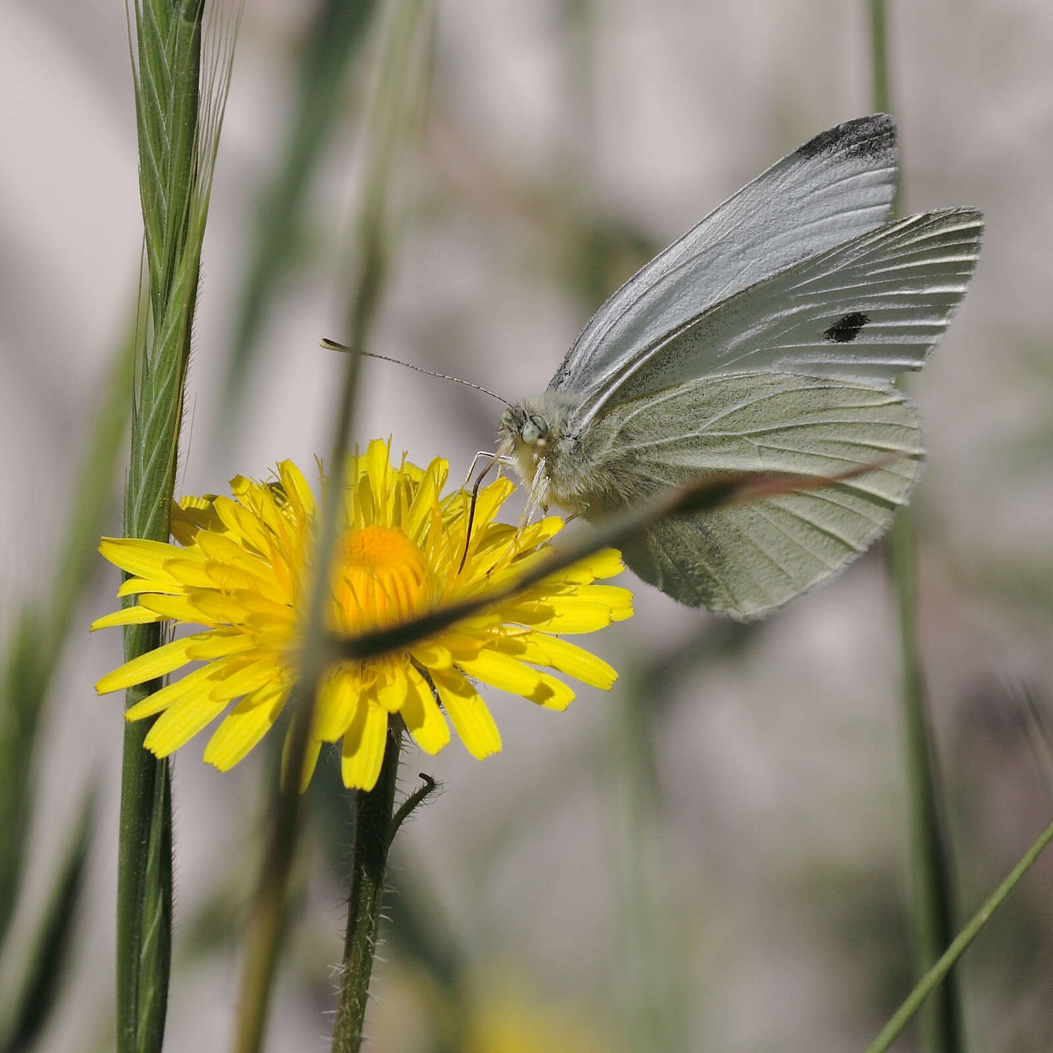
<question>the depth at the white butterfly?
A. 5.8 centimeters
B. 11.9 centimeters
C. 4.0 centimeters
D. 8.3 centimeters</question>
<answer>D</answer>
